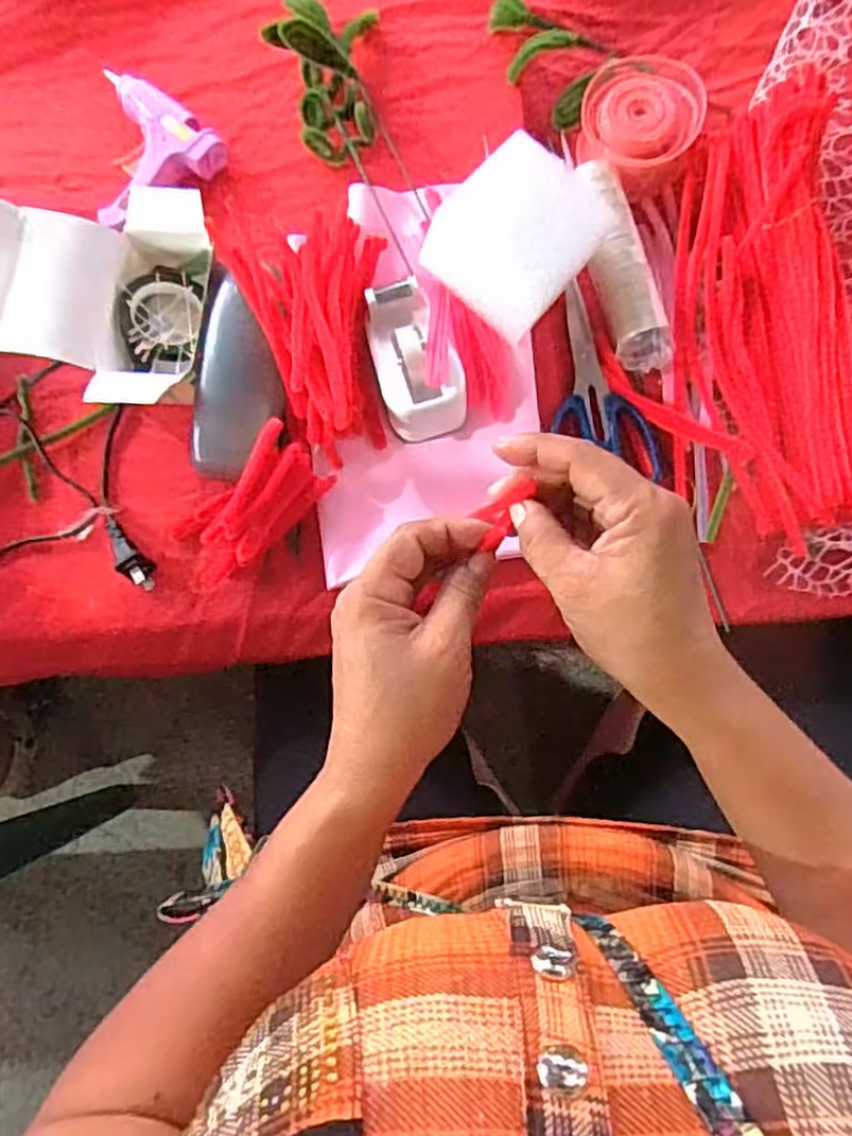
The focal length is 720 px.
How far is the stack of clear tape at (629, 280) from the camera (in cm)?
50.7
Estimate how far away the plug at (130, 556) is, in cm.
48.3
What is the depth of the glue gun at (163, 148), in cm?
53.5
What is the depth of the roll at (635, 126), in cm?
52.4
